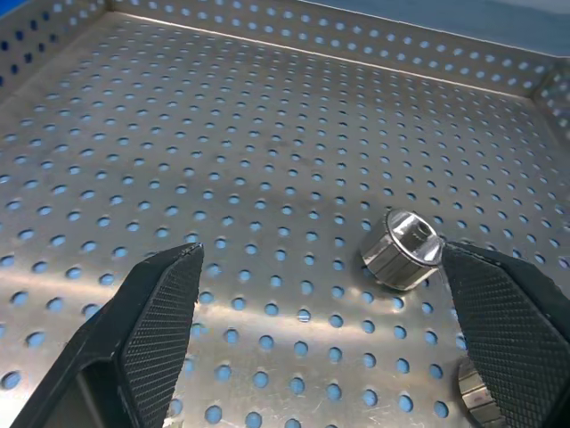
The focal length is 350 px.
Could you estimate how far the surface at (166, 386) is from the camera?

About 7.4 cm from the camera.

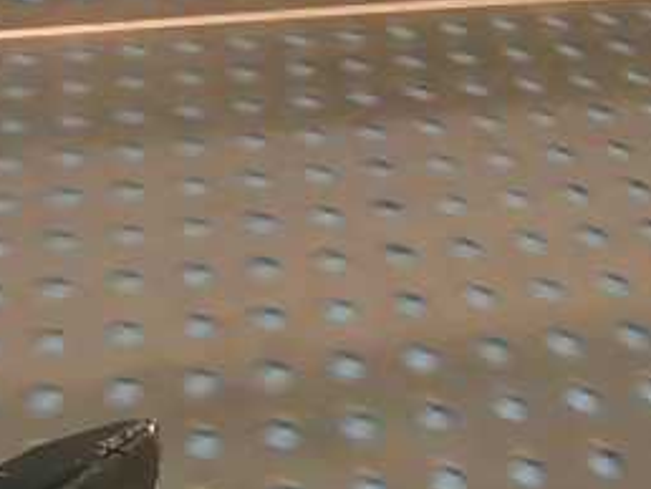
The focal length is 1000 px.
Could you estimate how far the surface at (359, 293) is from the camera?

About 22.3 cm from the camera.

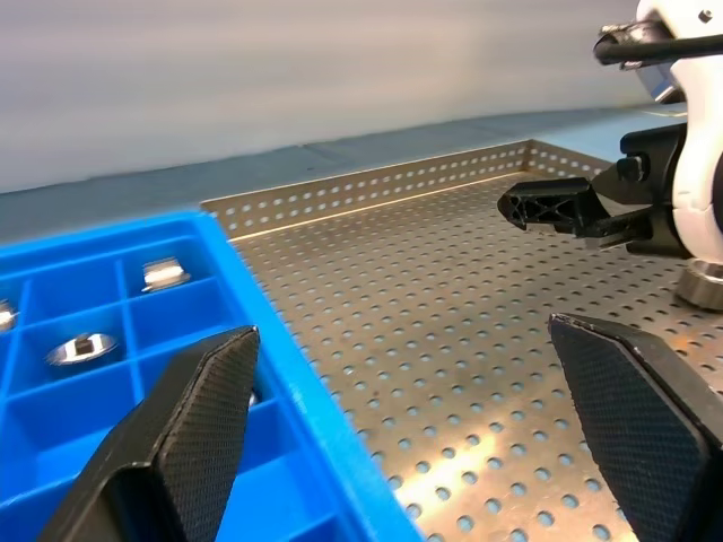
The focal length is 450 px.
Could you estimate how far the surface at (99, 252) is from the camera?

About 26.8 cm from the camera.

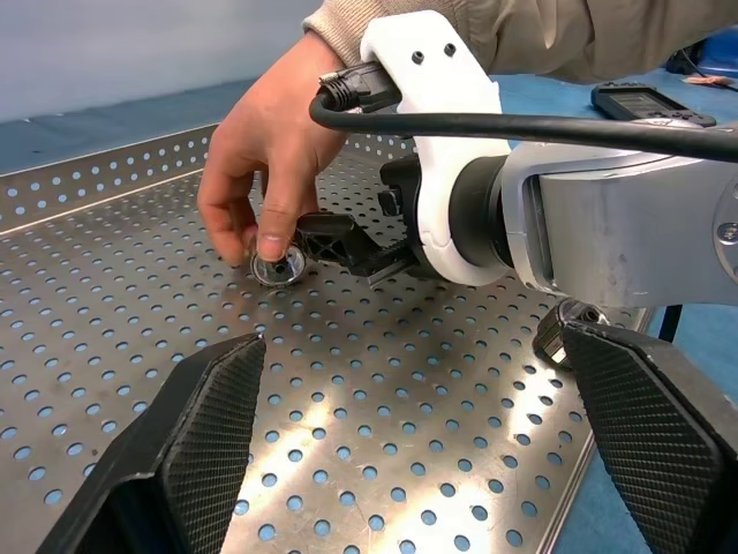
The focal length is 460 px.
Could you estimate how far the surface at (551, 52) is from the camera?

About 25.7 cm from the camera.

